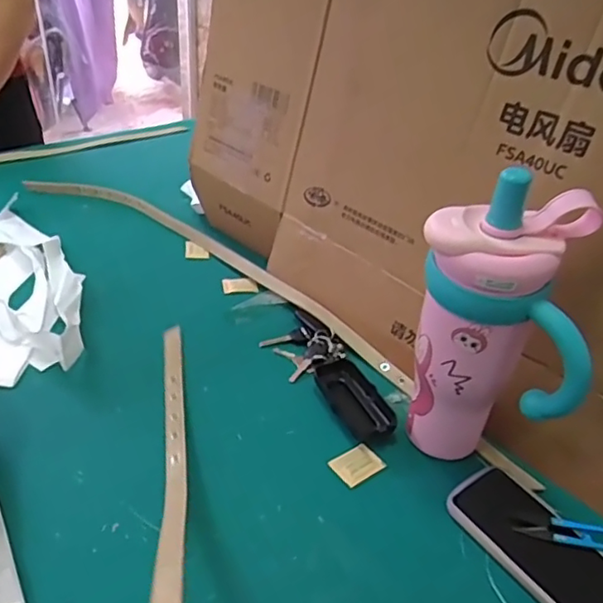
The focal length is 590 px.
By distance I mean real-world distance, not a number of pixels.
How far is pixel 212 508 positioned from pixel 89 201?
64.8 cm

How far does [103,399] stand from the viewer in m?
0.66

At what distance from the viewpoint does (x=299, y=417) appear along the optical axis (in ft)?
2.15

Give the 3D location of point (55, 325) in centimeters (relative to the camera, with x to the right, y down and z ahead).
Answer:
(-30.5, 3.0, 72.5)

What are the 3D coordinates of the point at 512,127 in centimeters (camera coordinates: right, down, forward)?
(21.0, -17.3, 60.0)

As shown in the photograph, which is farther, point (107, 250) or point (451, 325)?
point (107, 250)

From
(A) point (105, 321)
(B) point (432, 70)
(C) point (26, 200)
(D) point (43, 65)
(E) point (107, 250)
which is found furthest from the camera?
(D) point (43, 65)

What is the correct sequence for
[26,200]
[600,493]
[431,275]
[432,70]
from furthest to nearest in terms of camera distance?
1. [26,200]
2. [432,70]
3. [600,493]
4. [431,275]

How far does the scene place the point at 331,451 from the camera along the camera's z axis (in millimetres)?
619

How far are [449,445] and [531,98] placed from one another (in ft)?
1.16

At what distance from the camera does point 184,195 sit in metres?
1.04

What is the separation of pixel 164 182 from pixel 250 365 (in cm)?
49.0

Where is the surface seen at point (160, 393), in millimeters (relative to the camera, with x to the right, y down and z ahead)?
(-159, 104, 660)

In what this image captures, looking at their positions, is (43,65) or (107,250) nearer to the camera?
(107,250)

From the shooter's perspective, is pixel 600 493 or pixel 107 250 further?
pixel 107 250

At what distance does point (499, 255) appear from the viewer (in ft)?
1.51

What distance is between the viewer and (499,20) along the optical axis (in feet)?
1.94

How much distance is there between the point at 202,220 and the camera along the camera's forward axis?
99.6 centimetres

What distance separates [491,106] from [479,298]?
241mm

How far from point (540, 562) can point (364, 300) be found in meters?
0.35

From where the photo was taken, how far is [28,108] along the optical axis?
1249 mm

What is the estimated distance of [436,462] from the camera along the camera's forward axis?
625 mm

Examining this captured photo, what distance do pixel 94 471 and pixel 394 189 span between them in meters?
0.45
